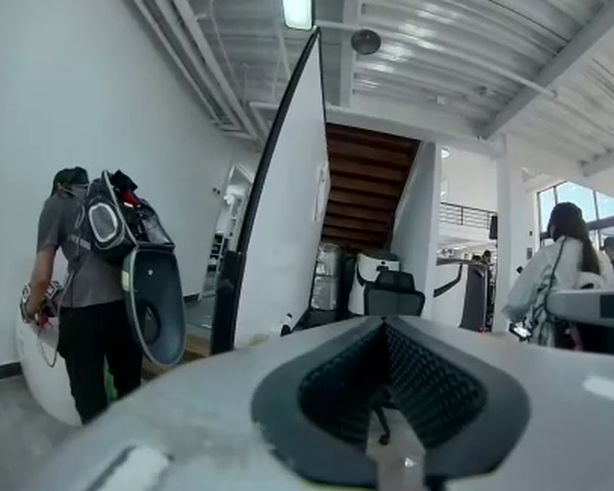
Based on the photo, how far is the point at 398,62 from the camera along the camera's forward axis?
149.9 cm

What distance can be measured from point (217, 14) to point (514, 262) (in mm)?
3750

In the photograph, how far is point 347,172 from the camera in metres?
3.040

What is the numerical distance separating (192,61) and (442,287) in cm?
338.6

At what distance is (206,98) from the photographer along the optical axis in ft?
7.986

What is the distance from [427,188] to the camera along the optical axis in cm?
227.8

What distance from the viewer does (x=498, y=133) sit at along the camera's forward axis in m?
1.740

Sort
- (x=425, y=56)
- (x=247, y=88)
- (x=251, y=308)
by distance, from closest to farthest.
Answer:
(x=251, y=308), (x=425, y=56), (x=247, y=88)

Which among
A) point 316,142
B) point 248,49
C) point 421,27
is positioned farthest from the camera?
point 248,49

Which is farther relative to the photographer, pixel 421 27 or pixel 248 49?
pixel 248 49

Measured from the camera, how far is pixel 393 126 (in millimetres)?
2068

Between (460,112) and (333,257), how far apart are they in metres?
2.316

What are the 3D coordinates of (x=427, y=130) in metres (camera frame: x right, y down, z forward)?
(1.239, -1.215, 1.976)

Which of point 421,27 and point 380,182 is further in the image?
point 380,182

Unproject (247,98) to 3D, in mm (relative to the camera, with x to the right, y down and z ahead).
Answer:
(-834, -1749, 2525)

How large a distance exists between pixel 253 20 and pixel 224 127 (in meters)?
1.720

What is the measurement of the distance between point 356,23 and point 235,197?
345.9 cm

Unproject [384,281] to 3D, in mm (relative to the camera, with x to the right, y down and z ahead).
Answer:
(627, 317, 1831)

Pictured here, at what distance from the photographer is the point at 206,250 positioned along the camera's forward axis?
11.906ft

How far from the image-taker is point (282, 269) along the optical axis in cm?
70.2

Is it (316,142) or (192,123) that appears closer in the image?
(316,142)

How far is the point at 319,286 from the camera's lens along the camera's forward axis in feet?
9.441

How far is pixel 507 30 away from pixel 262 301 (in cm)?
225.5
